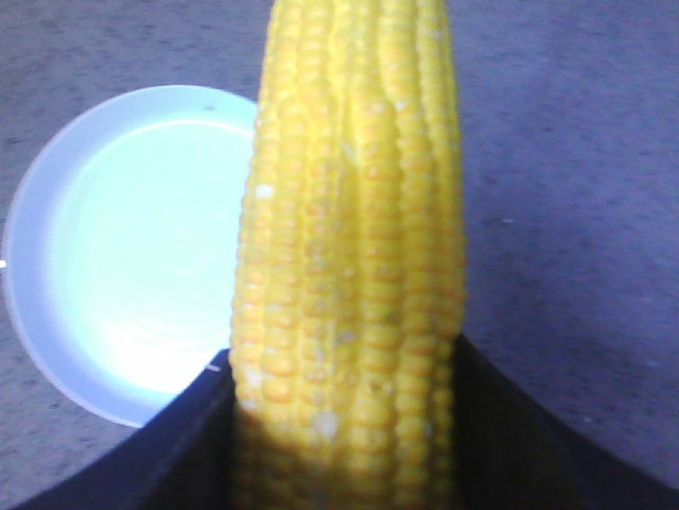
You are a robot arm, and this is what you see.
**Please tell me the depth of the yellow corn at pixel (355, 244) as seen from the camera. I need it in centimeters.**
8.6 cm

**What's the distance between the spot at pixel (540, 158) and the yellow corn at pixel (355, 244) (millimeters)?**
234 mm

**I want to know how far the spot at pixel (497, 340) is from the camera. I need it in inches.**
10.7 in

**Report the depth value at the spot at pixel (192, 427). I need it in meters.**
0.076 m

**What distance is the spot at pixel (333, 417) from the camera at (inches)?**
3.2 in

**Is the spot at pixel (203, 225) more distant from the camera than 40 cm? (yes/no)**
No

